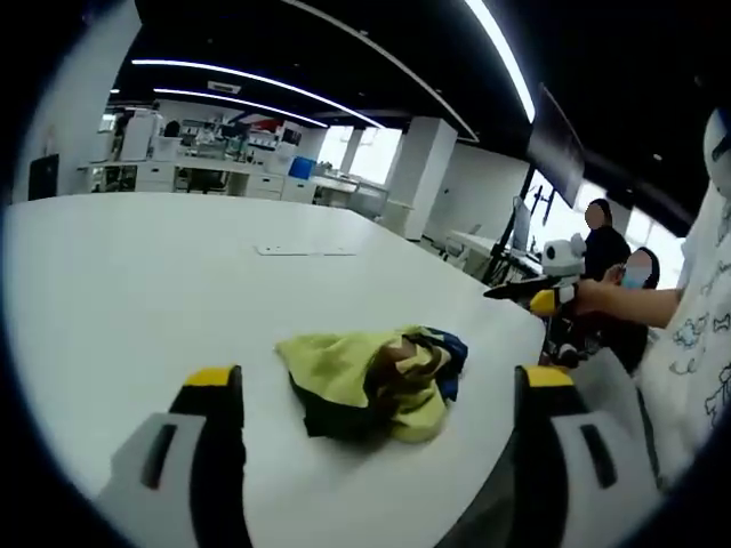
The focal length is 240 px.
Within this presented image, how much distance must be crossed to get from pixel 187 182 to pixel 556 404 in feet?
11.631

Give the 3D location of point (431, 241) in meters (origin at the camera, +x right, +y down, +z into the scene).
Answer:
(1.221, -0.578, 5.233)

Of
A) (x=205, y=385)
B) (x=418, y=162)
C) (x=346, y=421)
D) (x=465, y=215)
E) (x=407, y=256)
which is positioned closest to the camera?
(x=205, y=385)

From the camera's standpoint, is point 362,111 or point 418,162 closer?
point 418,162

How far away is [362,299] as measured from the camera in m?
0.480

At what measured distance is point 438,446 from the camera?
0.210m

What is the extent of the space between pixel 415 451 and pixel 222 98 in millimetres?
7407

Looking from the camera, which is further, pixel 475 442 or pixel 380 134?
pixel 380 134

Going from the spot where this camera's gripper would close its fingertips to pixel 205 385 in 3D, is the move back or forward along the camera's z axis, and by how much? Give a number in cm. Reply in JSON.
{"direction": "back", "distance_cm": 5.2}

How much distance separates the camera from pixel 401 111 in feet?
14.836

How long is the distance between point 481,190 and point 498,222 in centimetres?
82.2

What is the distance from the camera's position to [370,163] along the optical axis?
6009mm

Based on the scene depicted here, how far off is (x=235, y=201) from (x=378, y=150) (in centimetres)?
581.5

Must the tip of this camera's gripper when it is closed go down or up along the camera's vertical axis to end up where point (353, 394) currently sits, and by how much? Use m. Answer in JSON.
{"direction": "down", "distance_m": 0.073}

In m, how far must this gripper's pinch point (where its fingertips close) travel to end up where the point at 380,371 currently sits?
0.105

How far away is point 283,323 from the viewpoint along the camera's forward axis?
1.091ft

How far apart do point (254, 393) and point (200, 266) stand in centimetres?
29.6

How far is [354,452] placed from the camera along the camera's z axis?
0.184 m

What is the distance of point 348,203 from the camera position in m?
3.020

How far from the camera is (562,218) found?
349.8cm

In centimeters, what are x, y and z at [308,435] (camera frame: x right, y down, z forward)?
(-6.5, 16.4, 18.6)

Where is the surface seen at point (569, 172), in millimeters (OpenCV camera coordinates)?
(964, -472, 840)

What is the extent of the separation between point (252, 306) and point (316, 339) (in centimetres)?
13.3

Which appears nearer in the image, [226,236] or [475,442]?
[475,442]

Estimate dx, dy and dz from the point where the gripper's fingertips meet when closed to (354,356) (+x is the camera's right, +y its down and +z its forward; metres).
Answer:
(-0.021, 0.049, 0.131)

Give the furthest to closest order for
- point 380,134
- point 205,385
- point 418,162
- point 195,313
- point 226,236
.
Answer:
point 380,134 > point 418,162 > point 226,236 > point 195,313 > point 205,385

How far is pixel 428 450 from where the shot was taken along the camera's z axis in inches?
8.04
